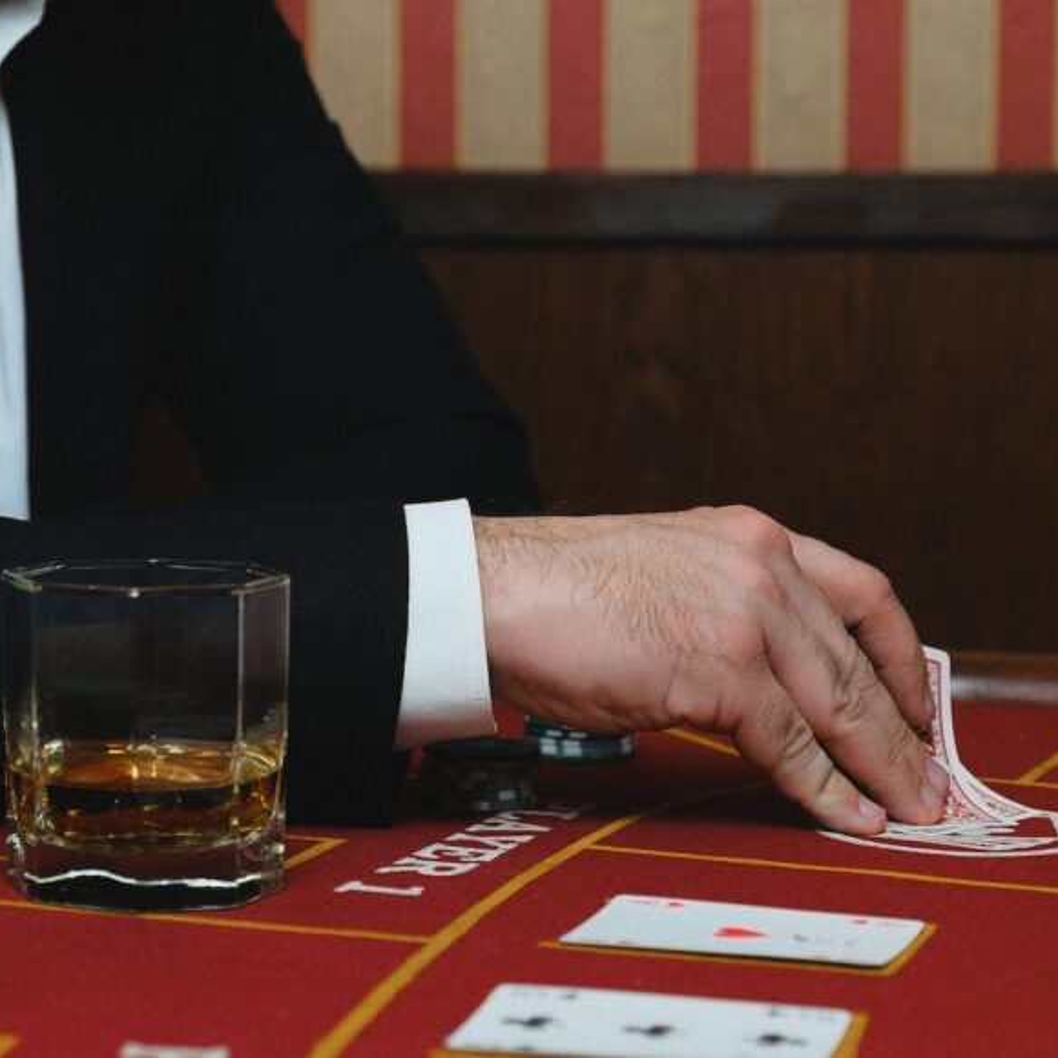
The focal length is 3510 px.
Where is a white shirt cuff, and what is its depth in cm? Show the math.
Location: (444, 632)
Opposite edges: (442, 504), (444, 739)
Size in pixels = sqrt((444 - 442)^2 + (739 - 504)^2) = 235 px
Real size: about 6.9 cm
Depth = focal length * real size / size in pixels = 3510 * 6.9 / 235 = 103.1 cm
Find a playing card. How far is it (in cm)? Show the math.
Location: (743, 931)
Opposite edges: (568, 931), (914, 940)
Size in pixels = sqrt((914 - 568)^2 + (940 - 931)^2) = 346 px
Real size: about 8.8 cm
Depth = focal length * real size / size in pixels = 3510 * 8.8 / 346 = 89.3 cm
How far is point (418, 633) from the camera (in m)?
1.032
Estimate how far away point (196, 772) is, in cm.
91.0
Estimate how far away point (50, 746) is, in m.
0.919
